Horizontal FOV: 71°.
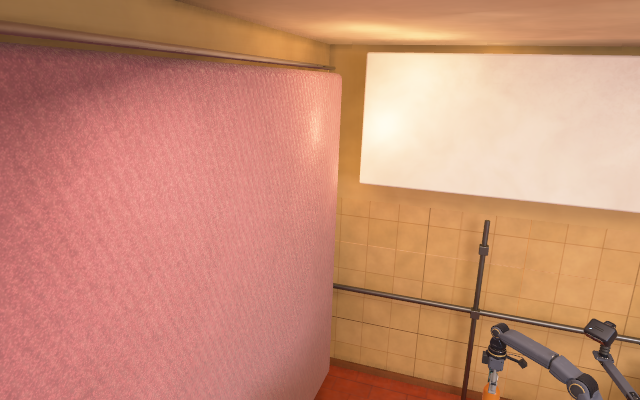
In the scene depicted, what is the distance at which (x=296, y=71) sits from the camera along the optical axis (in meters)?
2.153

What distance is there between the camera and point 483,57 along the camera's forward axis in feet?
8.296

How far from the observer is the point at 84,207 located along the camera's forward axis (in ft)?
3.371

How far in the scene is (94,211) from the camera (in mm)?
1057

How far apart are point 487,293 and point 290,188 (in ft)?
5.945

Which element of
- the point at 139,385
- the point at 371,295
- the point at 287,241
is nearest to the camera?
the point at 139,385

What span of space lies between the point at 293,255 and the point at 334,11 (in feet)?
4.050

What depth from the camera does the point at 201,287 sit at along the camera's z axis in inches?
60.69

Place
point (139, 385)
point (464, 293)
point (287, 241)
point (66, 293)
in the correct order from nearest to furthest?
1. point (66, 293)
2. point (139, 385)
3. point (287, 241)
4. point (464, 293)

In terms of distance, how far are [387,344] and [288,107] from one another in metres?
2.265

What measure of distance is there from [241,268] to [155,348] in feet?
1.744

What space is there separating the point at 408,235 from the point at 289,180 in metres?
1.399

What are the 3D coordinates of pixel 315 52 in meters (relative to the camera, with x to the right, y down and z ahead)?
(-0.029, -0.956, 2.891)

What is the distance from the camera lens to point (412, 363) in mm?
3515

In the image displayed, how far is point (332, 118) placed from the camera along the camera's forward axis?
273.5 centimetres

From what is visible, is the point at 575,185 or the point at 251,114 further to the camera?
the point at 575,185

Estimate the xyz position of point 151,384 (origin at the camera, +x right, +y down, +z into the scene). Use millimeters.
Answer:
(-506, 554, 1339)

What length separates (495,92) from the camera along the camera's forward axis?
2551 mm

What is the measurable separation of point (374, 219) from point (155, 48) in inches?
90.86

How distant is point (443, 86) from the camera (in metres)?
2.634

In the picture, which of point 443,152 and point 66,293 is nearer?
point 66,293

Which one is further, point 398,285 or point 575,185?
point 398,285

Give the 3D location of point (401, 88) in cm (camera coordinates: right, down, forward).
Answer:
(49.6, -67.9, 271.5)
